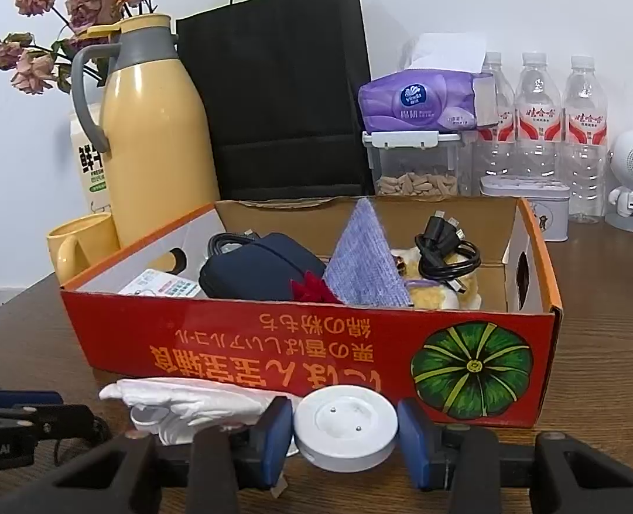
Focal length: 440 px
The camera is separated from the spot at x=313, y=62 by 0.488 meters.
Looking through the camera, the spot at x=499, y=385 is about 0.190 meters away.
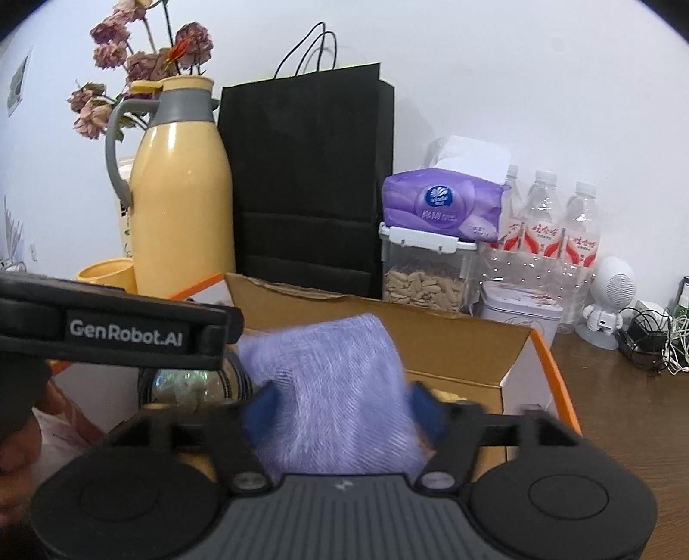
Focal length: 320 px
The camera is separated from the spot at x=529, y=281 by 0.395 meters.
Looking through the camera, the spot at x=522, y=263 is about 0.391 meters away.
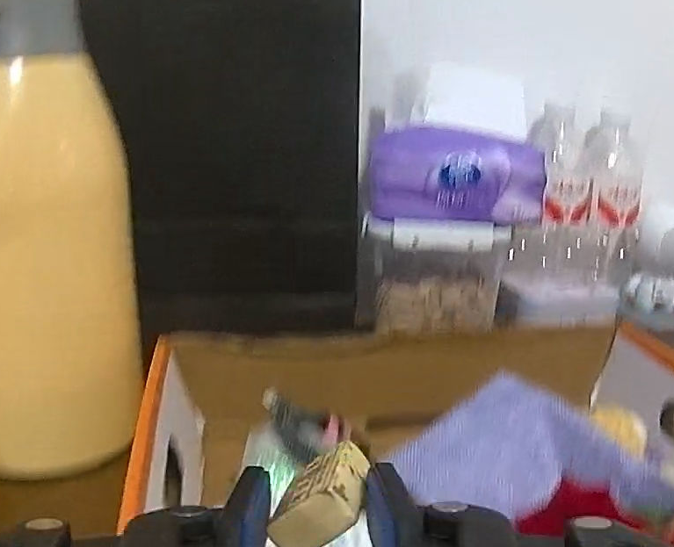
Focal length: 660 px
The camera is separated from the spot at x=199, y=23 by 0.457 meters.
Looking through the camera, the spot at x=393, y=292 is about 0.519 meters away.
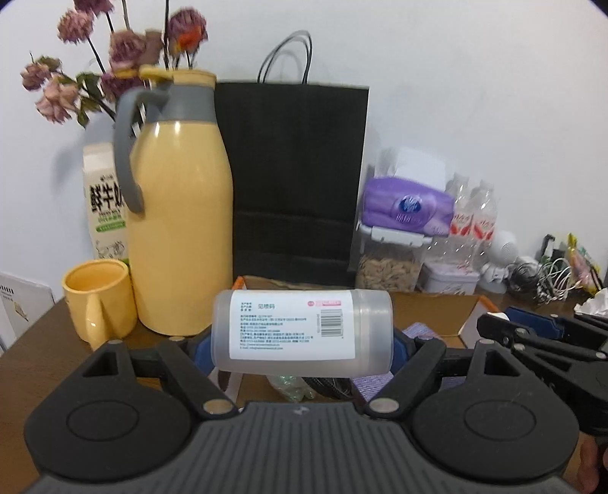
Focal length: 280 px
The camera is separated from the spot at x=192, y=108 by 0.259 meters.
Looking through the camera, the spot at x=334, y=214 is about 0.411 meters away.
